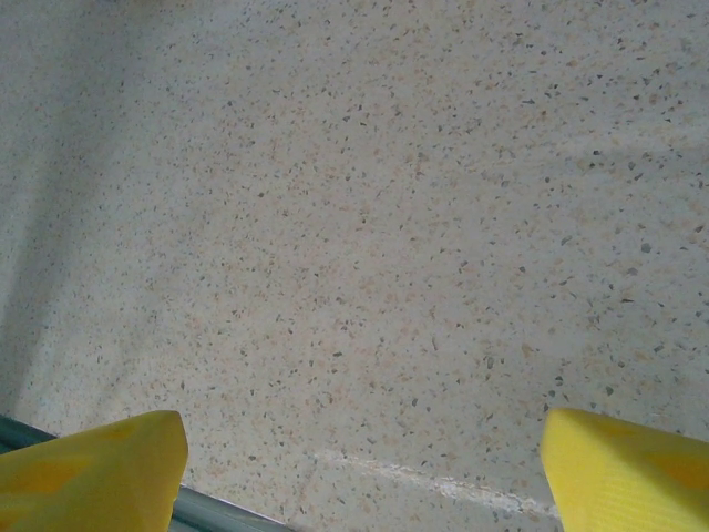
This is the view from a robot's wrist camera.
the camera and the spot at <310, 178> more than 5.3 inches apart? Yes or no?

yes

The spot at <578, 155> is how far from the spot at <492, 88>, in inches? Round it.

~2 inches

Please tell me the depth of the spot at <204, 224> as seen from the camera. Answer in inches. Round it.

~12 inches

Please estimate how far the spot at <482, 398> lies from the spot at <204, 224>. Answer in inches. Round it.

~8 inches

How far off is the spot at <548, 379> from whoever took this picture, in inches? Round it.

~7 inches

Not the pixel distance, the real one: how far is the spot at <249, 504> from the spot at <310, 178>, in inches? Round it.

~8 inches

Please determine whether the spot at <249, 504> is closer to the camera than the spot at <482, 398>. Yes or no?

no

